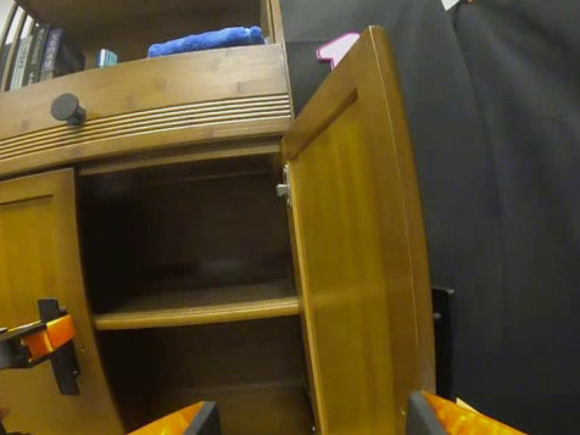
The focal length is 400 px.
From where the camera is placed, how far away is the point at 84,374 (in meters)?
0.377

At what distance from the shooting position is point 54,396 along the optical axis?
1.211 feet

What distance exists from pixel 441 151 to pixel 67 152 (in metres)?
0.904

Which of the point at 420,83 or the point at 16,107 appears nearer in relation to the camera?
the point at 16,107

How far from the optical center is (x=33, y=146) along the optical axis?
0.389 m

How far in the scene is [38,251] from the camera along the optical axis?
15.03 inches

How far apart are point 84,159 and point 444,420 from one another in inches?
17.02

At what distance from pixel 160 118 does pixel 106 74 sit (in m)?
0.105

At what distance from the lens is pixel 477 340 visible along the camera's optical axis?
3.172ft

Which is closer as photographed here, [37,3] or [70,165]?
[70,165]

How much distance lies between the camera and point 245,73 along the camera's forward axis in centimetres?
42.3

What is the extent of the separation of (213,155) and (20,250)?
263 mm

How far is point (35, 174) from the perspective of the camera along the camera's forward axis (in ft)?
1.262

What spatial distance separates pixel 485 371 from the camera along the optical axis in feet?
3.180

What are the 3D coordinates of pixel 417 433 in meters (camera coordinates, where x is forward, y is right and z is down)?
(0.120, 0.048, 0.091)

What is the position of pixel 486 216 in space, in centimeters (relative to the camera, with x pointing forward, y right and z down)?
(100.3, 55.3, -0.9)

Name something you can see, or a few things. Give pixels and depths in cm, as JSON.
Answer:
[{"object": "two-door wooden shoe cabinet", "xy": [152, 112], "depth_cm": 40.9}]

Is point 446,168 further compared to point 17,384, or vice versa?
point 446,168
